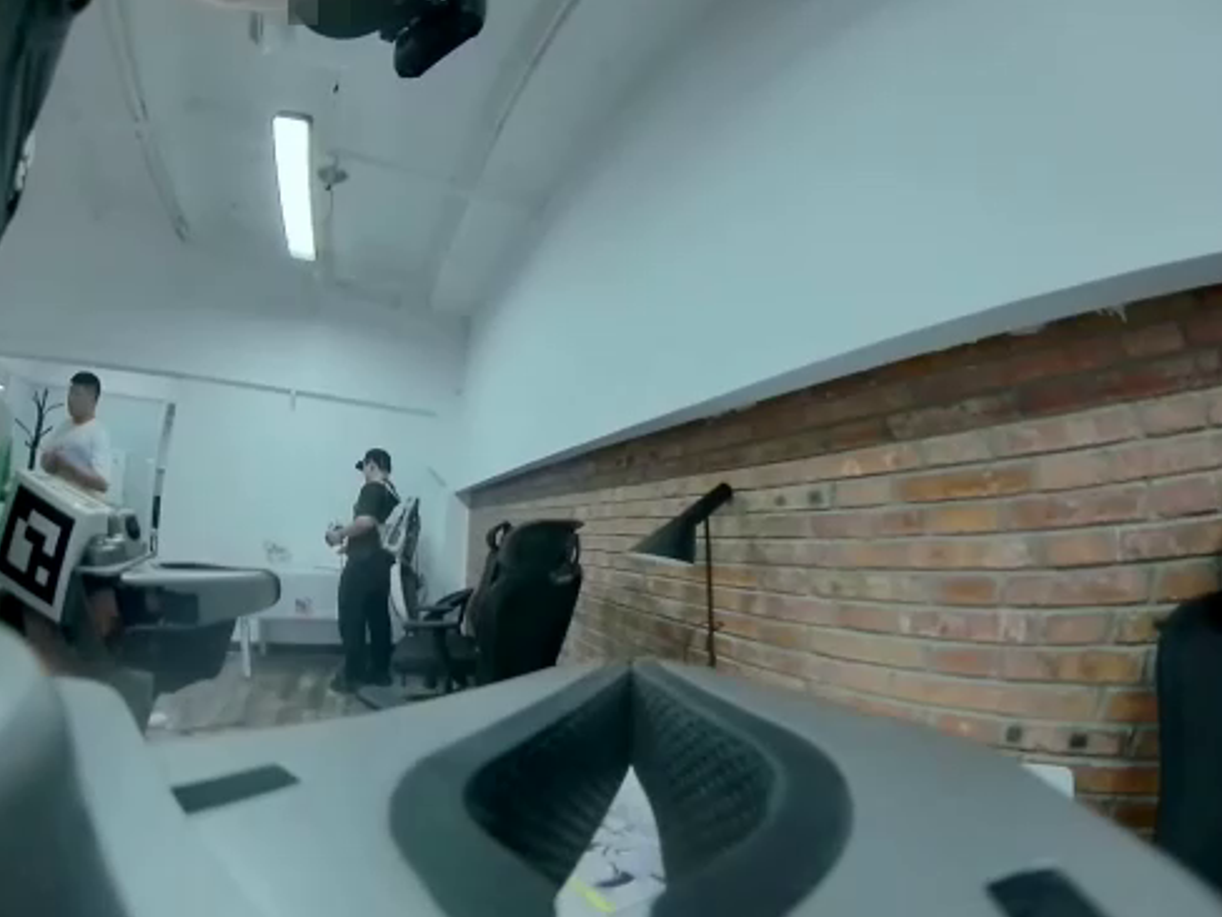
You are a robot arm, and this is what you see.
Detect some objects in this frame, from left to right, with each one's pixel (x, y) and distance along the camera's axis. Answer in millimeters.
- black office chair: [517, 620]; 916 mm
- black lamp: [677, 539]; 781 mm

